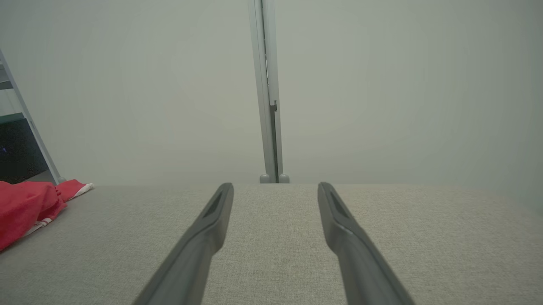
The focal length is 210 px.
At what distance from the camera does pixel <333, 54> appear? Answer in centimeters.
About 60.2 centimeters.
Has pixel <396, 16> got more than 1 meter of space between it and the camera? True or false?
false
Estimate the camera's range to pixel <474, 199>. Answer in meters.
Looks like 0.339 meters.
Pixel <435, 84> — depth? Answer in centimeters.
It's 58.1 centimeters away.
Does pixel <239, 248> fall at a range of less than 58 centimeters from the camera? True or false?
true
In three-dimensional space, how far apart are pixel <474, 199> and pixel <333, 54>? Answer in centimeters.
My estimate is 48.9 centimeters.
